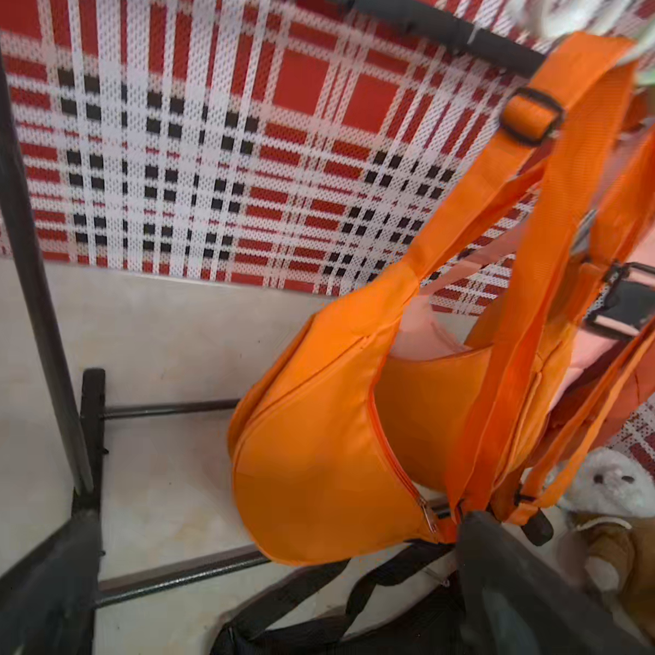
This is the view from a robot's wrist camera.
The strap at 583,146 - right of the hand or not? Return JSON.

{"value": true}

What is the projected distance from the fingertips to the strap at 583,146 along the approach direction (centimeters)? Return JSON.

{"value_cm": 15.9}

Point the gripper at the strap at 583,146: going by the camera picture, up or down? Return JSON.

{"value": "up"}

